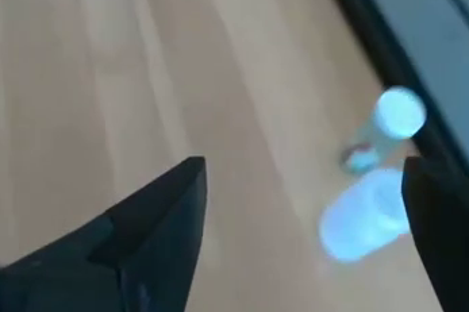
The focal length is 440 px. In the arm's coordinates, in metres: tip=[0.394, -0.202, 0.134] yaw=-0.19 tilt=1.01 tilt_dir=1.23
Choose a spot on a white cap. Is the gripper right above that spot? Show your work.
White cap: at (398, 112)
Going straight down, the gripper lands at: (222, 306)
Offset right in the image ≈ 0.079 m
Offset up in the image ≈ 0.086 m
Image right, in the arm's axes = (cos(yaw), sin(yaw)) = (cos(-0.19), sin(-0.19)) = (0.982, -0.189)
Image up, in the arm's axes = (-sin(yaw), cos(yaw)) = (0.189, 0.982)
Move = offset right × image right + offset up × image up = 0.079 × (0.982, -0.189) + 0.086 × (0.189, 0.982) = (0.094, 0.070) m
Goal = tip + move = (0.394, -0.202) + (0.094, 0.070) = (0.488, -0.132) m
Distance to move = √(0.094² + 0.070²) = 0.117 m
Lined up (within 0.02 m)? 0.117 ≥ 0.02, so no
